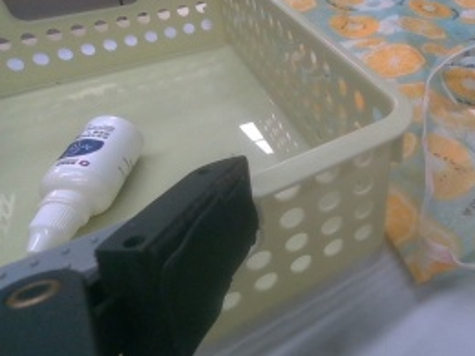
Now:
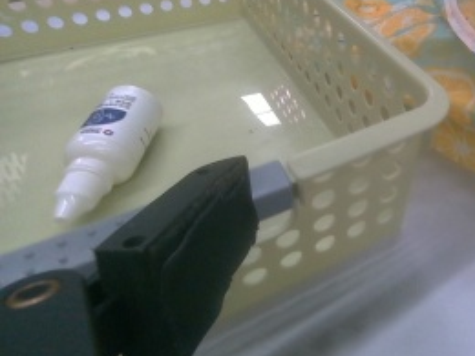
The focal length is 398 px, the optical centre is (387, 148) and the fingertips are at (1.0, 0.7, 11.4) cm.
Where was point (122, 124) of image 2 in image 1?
[99, 154]
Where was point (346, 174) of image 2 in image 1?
[313, 190]
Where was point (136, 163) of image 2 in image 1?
[114, 193]
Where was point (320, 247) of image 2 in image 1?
[296, 267]
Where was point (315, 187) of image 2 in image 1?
[280, 205]
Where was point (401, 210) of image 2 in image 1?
[379, 227]
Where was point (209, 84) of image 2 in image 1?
[192, 111]
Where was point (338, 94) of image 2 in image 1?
[315, 112]
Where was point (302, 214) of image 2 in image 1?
[270, 234]
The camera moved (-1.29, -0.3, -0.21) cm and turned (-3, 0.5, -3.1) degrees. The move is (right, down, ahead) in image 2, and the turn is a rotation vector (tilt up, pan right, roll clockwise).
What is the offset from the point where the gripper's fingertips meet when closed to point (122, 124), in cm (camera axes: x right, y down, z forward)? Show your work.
Match in image 1: (99, 154)
Lens distortion: small
Corrected for the turn = (99, 154) rotated by (3, -0.5, 3.1) degrees = (94, 117)
Parallax in x = 94 - 122 = -28 px
Pixels from centre = 94 - 387 = -293 px
Depth = (focal length * move right - pixels from centre * move ahead) / parallax = (398 * (-1.29) - (-293) * (-0.21)) / (-28) = (-513.42 - 61.53) / (-28) = -574.95 / (-28) = 20.5 cm
Right of the camera: about -13.8 cm
Down from the camera: about -1.3 cm
From the fingertips = (right, down, depth) - fingertips = (-13.8, -1.3, 20.5) - (1.0, 0.7, 11.4) = (-14.8, -2.0, 9.1) cm
Between the fingers? no
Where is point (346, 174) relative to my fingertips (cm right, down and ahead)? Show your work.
Match in image 1: (313, 190)
Lens distortion: small
Corrected for the turn = (313, 190) rotated by (3, -0.5, 3.1) degrees = (308, 165)
Parallax in x = 308 - 346 = -38 px
Pixels from centre = 308 - 387 = -79 px
Depth = (focal length * move right - pixels from centre * move ahead) / parallax = (398 * (-1.29) - (-79) * (-0.21)) / (-38) = (-513.42 - 16.59) / (-38) = -530.01 / (-38) = 13.9 cm
Right of the camera = (x - centre x) * depth / focal length = (346 - 387) * 13.9 / 398 = -1.4 cm
Down from the camera = (y - centre y) * depth / focal length = (174 - 148) * 13.9 / 398 = 0.9 cm
From the fingertips = (right, down, depth) - fingertips = (-1.4, 0.9, 13.9) - (1.0, 0.7, 11.4) = (-2.4, 0.2, 2.5) cm
Between the fingers? no
